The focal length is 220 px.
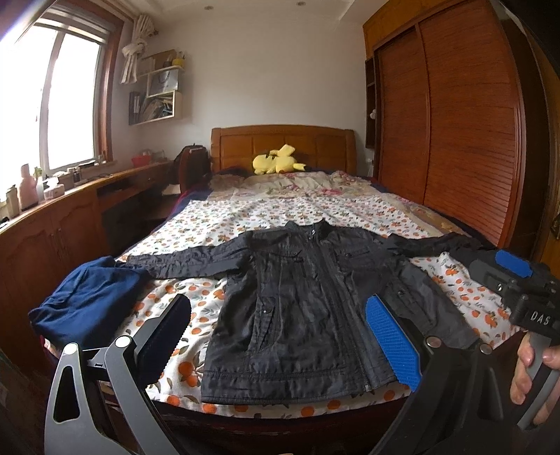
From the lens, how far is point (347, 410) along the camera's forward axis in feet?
0.81

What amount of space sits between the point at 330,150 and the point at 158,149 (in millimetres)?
1890

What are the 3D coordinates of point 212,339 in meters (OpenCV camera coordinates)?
(-0.118, 0.184, 0.341)

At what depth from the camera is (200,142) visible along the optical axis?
6.716 ft

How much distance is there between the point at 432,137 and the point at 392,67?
82.4cm

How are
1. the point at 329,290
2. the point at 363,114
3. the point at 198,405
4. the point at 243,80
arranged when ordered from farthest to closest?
the point at 363,114, the point at 243,80, the point at 329,290, the point at 198,405

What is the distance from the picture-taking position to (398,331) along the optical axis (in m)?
0.08

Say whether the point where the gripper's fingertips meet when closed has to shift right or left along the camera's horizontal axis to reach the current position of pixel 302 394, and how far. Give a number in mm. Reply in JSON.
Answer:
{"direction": "right", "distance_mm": 35}

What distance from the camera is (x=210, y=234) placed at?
80.0cm

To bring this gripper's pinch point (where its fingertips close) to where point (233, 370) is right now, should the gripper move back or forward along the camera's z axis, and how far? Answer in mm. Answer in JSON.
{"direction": "forward", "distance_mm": 149}

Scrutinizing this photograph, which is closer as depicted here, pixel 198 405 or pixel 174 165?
pixel 198 405

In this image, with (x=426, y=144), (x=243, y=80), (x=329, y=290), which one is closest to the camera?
(x=329, y=290)

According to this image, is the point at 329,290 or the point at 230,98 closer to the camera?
the point at 329,290

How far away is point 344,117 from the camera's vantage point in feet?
6.62

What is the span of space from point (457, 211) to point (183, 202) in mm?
1656

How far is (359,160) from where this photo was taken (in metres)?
2.21

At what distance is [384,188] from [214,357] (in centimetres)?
173.3

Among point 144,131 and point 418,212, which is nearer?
point 418,212

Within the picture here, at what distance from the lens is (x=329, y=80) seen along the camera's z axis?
6.038 feet

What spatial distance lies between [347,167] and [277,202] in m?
1.24

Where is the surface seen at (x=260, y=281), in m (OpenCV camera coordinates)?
(-0.046, 0.117, 0.543)

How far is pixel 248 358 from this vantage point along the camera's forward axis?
1.004 feet

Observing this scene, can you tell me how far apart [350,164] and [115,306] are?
7.442ft

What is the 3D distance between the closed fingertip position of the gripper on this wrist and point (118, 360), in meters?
0.10

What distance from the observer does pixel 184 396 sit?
0.24 m

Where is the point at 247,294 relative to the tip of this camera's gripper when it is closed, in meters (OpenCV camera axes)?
(-0.071, 0.102, 0.362)

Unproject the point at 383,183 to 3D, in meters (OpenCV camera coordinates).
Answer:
(0.952, -0.474, 1.757)
